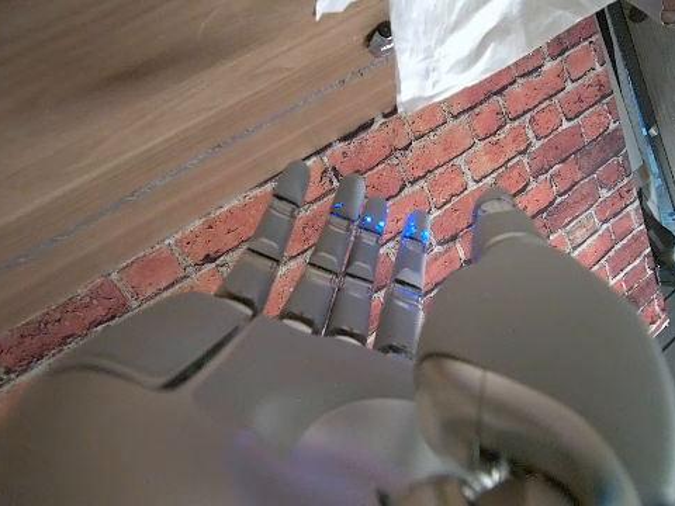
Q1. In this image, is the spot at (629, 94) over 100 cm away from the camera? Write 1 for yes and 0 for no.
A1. 1

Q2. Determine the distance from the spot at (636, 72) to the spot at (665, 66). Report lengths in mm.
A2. 123

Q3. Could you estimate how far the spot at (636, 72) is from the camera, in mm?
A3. 1442

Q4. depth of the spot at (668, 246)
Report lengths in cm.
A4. 165.2

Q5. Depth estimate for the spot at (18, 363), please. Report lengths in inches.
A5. 21.4

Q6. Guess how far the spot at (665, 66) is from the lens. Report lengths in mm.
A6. 1329

